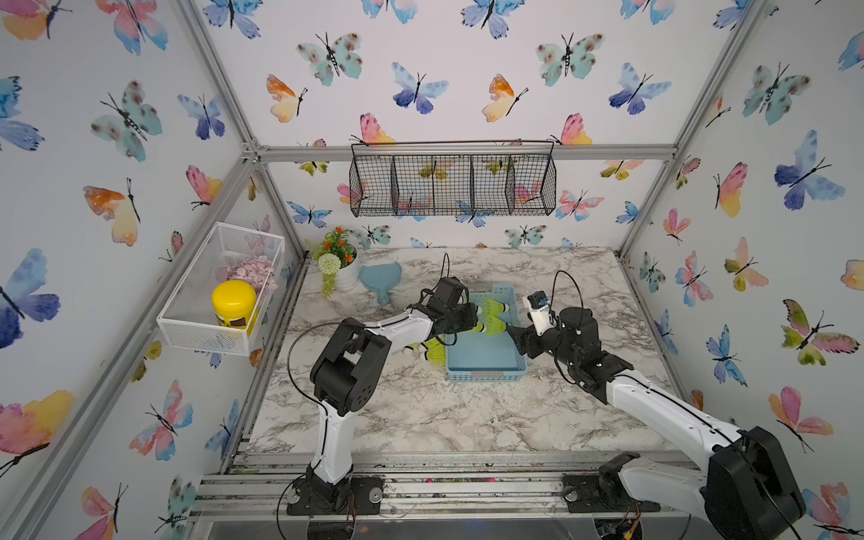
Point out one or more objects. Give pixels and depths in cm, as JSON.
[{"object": "white pot with artificial plant", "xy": [336, 257], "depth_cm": 101.5}, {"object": "pink flower bundle", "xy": [259, 271], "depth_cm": 70.5}, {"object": "yellow lidded jar", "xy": [233, 302], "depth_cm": 64.1}]
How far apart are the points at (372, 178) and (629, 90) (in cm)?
71.5
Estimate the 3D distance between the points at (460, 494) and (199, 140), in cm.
101.3
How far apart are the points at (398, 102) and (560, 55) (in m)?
0.403
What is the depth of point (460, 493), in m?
0.764
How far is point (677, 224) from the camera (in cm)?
99.2
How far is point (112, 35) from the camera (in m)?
0.593
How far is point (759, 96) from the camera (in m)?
0.724
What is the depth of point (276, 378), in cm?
93.5
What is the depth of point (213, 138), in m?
0.824
